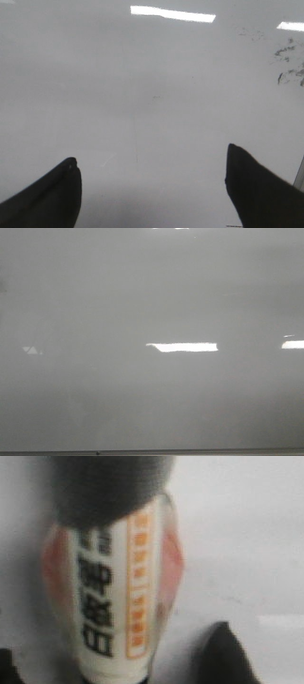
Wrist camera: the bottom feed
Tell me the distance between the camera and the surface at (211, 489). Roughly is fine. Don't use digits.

ninety-four millimetres

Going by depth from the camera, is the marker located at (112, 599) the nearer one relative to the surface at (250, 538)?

yes

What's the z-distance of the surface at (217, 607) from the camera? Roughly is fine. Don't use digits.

one hundred twelve millimetres

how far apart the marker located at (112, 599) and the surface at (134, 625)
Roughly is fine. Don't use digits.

seven millimetres

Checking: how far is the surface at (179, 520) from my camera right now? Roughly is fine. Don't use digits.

ninety-eight millimetres

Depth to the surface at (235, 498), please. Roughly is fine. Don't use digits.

ninety-five millimetres

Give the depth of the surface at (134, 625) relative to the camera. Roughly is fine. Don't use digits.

eighty-two millimetres

